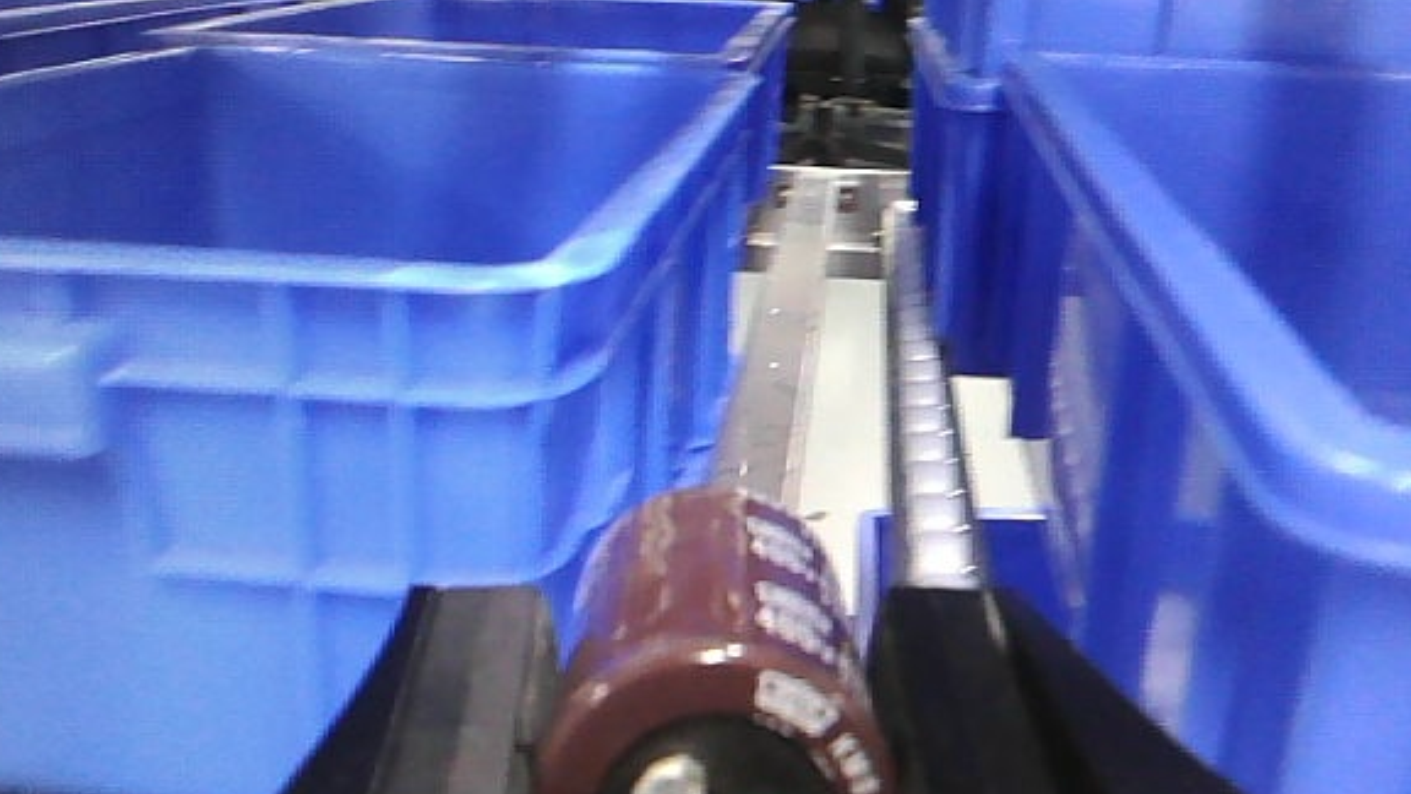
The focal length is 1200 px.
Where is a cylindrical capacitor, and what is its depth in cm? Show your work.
Pixel: (716, 778)
Edges: (549, 730), (875, 730)
Apparent size = 875 - 549 = 326 px
Real size ≈ 2.7 cm
Distance from the camera = focal length · real size / apparent size = 1200 · 2.7 / 326 = 9.9 cm
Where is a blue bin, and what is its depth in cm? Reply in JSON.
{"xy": [307, 334], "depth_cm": 27.3}
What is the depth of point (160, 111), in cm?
63.7
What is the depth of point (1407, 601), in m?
0.21
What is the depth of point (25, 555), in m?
0.31
